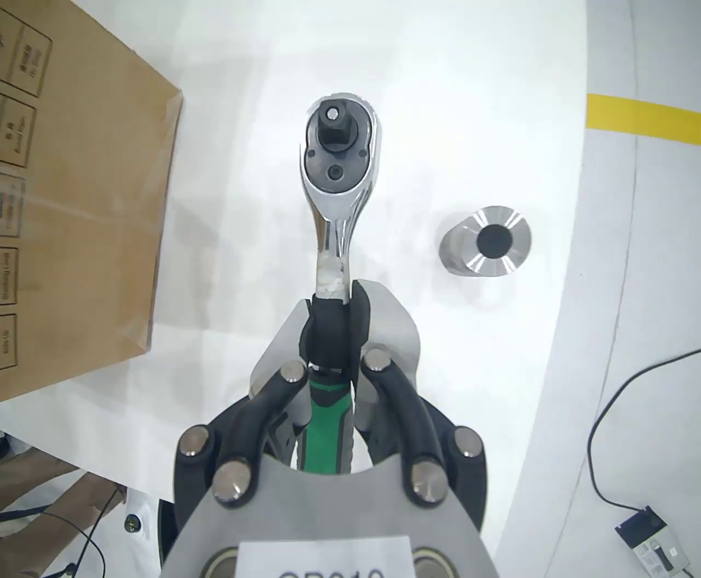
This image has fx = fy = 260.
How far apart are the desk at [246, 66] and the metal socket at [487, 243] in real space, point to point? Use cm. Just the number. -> 22.5
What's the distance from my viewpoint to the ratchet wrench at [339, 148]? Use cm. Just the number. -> 8.6
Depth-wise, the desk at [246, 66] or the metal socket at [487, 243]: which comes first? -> metal socket
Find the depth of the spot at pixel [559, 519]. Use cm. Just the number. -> 76.8
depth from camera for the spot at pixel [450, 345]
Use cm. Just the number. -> 20.1
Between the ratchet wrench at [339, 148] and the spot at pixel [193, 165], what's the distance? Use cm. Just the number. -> 19.1
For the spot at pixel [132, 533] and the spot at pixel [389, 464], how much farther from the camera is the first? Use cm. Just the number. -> 55.5
